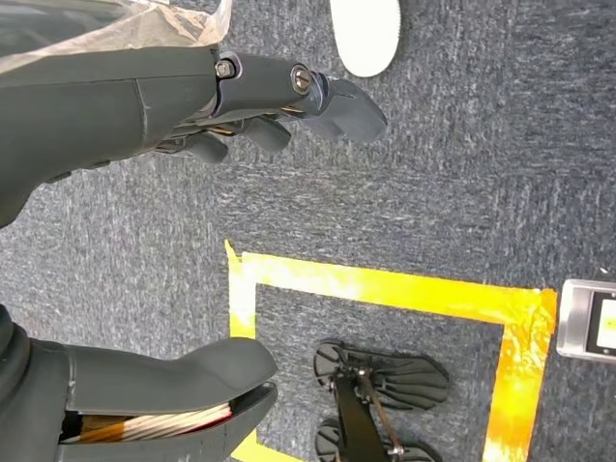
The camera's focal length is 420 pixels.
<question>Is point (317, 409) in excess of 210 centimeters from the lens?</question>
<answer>No</answer>
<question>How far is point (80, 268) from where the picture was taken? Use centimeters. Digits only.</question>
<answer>104.1</answer>
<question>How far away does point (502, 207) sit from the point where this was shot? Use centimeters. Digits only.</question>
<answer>63.6</answer>
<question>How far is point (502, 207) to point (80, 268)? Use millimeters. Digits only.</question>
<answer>977</answer>
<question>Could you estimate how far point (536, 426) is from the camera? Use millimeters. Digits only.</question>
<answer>676</answer>
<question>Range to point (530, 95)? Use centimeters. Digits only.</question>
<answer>59.6</answer>
